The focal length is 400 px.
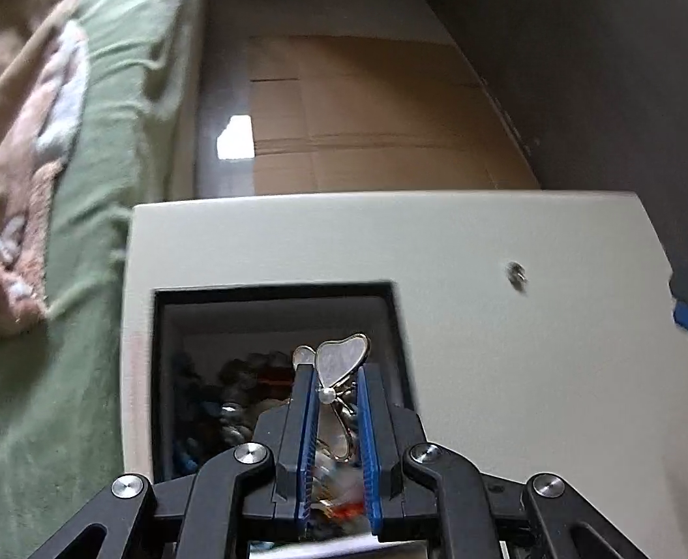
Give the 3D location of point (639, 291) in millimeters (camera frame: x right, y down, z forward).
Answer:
(241, 11, 263)

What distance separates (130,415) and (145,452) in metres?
0.02

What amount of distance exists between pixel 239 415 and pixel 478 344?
0.14 metres

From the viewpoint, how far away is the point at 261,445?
0.08m

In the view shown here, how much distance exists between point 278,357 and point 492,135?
0.97 metres

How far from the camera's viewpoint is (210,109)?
855 mm

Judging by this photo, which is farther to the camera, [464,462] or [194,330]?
[194,330]

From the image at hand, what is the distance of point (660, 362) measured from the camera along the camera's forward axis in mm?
239

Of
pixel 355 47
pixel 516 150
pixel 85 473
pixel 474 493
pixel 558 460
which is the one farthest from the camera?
pixel 355 47

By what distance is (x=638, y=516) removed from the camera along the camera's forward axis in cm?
18.6

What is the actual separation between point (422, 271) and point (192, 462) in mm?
168

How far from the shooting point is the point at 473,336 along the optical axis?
0.23 metres

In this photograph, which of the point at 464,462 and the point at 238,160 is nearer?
the point at 464,462

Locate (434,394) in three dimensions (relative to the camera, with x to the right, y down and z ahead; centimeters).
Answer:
(5.0, 6.3, 21.1)

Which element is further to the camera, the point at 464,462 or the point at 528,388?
the point at 528,388

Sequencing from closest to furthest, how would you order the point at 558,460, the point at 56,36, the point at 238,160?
the point at 558,460 → the point at 56,36 → the point at 238,160

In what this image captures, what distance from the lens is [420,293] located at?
23.6 cm

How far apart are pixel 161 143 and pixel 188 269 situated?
241mm

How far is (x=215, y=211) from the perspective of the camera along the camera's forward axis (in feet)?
0.78

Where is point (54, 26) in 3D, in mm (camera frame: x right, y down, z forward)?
(-289, -253, 262)

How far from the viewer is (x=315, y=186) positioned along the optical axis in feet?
2.62

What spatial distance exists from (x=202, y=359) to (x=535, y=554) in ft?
0.55

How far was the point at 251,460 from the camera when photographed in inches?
3.07
